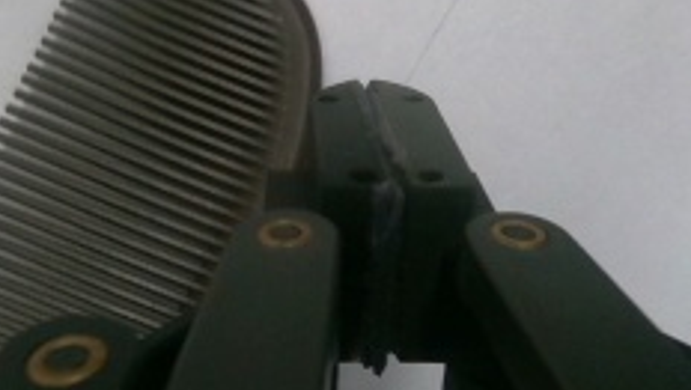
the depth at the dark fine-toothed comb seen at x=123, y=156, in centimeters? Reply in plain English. The depth of the dark fine-toothed comb seen at x=123, y=156 is 11.1 cm.
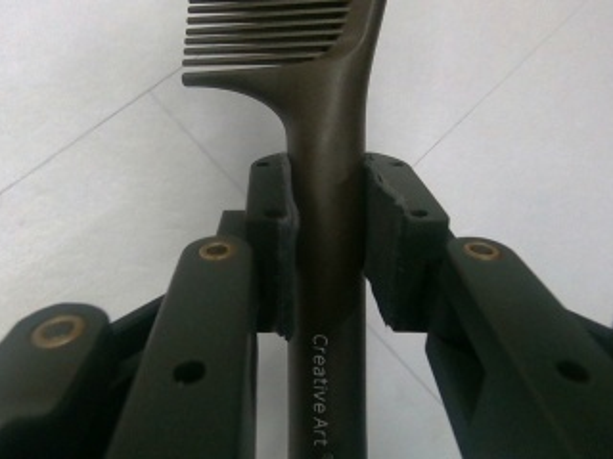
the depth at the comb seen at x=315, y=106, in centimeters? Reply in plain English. The depth of the comb seen at x=315, y=106 is 9.3 cm.
